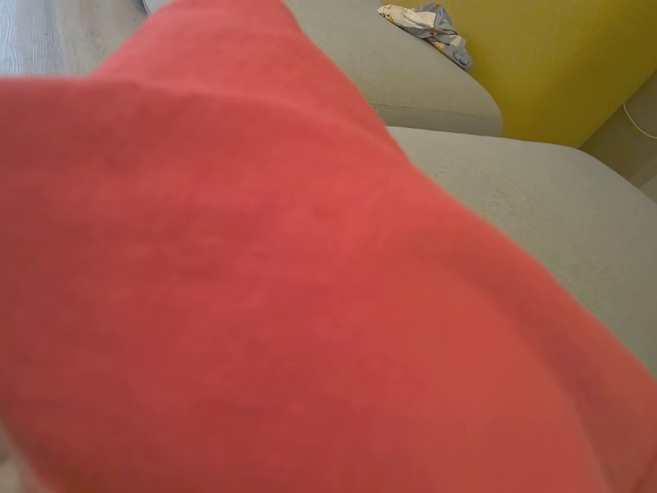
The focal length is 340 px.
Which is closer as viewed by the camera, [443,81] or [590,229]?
[590,229]

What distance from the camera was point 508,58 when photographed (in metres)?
0.768

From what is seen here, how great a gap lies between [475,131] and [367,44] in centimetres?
26.9

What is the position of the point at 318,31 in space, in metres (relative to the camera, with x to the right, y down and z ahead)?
(-0.017, -0.371, 0.583)

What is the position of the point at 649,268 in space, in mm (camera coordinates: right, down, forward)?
(373, 26, 409)

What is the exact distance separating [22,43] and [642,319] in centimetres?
141.3

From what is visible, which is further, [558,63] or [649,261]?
[558,63]

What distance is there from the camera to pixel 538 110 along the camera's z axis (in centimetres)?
75.9

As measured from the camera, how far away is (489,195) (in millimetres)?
381

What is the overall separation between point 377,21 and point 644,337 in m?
0.720

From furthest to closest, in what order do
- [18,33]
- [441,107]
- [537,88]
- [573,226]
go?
[18,33] > [537,88] > [441,107] > [573,226]

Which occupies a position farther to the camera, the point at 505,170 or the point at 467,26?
the point at 467,26

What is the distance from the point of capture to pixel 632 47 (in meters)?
0.692

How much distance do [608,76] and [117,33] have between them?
1.361 m

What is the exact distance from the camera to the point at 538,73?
735mm

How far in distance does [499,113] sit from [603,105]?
26.6 cm

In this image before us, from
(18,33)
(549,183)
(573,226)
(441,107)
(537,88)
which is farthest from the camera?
(18,33)

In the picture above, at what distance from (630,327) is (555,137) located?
0.664 meters

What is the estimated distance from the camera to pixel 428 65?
66.2 cm

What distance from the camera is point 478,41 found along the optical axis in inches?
32.02

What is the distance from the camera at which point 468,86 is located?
2.254 feet

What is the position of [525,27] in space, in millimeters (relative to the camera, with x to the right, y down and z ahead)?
(422, -468, 740)

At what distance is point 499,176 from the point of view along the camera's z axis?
0.430 meters
